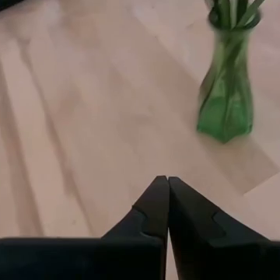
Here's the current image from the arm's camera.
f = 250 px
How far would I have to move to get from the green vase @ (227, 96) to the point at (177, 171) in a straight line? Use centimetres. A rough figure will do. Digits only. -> 9
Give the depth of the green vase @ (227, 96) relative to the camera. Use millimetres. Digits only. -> 232
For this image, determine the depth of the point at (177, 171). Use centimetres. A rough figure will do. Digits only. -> 26
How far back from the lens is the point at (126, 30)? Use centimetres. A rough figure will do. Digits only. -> 40
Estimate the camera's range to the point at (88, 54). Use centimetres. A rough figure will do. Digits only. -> 39
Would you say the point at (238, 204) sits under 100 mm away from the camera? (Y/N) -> N
